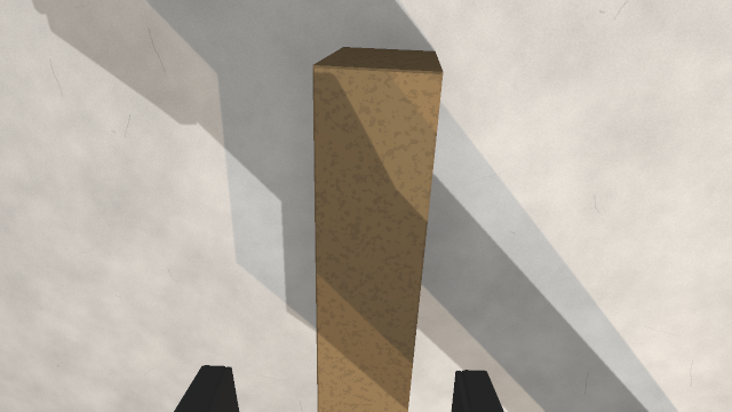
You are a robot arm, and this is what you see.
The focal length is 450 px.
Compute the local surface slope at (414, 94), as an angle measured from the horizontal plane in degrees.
0
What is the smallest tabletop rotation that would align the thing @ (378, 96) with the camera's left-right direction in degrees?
88
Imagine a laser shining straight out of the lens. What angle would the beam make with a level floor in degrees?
65
